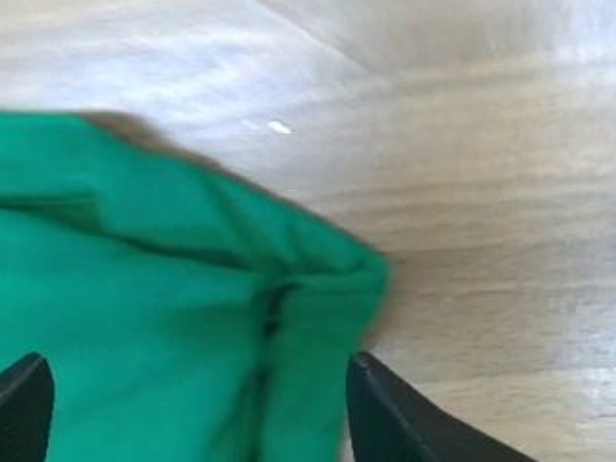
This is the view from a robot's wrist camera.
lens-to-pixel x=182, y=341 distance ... 19 cm.
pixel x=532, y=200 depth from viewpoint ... 18 cm.
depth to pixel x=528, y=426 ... 19 cm.
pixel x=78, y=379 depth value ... 20 cm.
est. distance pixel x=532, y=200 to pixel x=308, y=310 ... 6 cm.
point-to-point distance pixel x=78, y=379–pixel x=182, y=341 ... 3 cm.
